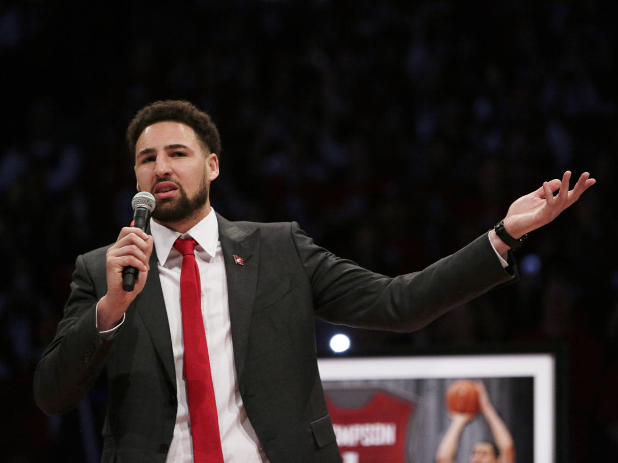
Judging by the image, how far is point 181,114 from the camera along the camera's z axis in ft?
17.1

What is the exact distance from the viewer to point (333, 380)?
21.0ft

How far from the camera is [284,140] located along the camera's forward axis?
1360 centimetres

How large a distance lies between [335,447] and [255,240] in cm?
73

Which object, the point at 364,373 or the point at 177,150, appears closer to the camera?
the point at 177,150

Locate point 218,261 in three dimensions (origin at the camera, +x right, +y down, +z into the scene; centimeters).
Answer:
(-26, 9, 491)

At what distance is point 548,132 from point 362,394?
6.93 meters

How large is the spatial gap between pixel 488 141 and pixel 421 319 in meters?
8.49

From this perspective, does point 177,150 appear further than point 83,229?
No

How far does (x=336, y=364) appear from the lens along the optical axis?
21.0ft

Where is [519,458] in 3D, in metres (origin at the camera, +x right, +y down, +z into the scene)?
(0.75, 0.81, 6.09)

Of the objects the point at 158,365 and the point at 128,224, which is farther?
the point at 128,224

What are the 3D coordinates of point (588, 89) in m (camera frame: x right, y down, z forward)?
(2.23, -1.14, 13.59)

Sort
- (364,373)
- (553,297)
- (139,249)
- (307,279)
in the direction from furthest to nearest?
(553,297), (364,373), (307,279), (139,249)

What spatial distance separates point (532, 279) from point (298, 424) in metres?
6.21

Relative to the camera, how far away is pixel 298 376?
181 inches

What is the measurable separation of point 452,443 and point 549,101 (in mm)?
7682

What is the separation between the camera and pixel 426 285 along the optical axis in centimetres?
454

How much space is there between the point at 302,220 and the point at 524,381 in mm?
6225

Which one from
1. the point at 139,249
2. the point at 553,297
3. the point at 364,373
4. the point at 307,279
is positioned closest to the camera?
the point at 139,249

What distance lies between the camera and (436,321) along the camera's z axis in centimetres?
1035

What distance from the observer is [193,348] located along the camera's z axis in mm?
4456

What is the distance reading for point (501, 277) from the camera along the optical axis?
4345mm
